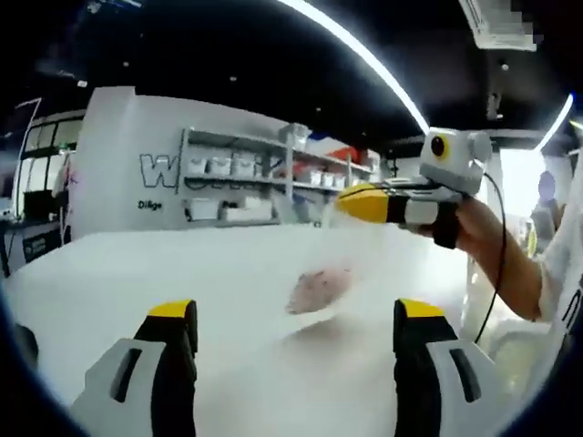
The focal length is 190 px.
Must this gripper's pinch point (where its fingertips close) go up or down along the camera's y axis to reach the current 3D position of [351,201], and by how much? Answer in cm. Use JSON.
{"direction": "up", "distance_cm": 6.7}

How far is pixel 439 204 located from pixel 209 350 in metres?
0.26

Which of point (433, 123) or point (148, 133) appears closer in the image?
point (148, 133)

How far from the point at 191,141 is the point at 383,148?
4.69 meters

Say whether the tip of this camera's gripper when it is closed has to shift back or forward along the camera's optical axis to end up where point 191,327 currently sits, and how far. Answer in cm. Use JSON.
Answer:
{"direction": "back", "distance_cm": 4.6}

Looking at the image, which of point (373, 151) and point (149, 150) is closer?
point (149, 150)

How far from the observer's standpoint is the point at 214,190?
2779 mm

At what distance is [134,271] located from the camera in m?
0.30

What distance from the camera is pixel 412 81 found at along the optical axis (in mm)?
1838

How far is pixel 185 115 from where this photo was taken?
229.0 cm

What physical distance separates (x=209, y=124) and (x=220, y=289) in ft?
10.00

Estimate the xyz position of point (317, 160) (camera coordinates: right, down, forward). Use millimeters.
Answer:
(449, -1165, 3674)

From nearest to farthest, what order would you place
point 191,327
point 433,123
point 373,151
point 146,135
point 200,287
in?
point 191,327 → point 200,287 → point 146,135 → point 433,123 → point 373,151

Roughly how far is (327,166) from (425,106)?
7.915 feet

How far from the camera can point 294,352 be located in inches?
6.00

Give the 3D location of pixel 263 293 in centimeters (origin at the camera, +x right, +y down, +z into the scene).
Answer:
(-4.8, 11.5, 28.6)

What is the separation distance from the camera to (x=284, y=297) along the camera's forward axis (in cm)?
27.8

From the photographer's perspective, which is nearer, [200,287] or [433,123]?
[200,287]

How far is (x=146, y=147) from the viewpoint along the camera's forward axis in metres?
1.97

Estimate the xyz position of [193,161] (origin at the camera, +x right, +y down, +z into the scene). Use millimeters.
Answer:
(-1254, -728, 2110)

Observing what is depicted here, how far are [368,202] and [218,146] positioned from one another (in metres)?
3.02

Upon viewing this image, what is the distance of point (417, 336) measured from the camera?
6.6 cm

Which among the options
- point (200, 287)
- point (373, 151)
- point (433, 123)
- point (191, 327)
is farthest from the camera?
point (373, 151)

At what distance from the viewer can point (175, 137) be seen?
2.25m

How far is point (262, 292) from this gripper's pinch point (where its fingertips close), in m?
0.18

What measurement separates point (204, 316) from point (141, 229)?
2670mm

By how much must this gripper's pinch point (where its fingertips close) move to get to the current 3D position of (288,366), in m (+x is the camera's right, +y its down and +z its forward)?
(-0.003, 0.076, 0.009)
